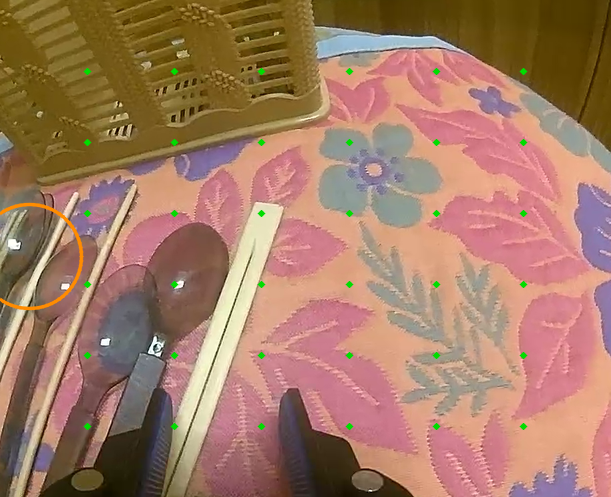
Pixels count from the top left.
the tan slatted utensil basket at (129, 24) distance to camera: 0.148 m
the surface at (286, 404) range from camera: 0.119 m
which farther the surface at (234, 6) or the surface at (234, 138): the surface at (234, 138)
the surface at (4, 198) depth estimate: 0.220 m
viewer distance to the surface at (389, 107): 0.221 m
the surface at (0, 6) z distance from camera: 0.119 m
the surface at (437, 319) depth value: 0.151 m
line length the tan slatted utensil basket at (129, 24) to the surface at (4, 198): 0.158 m
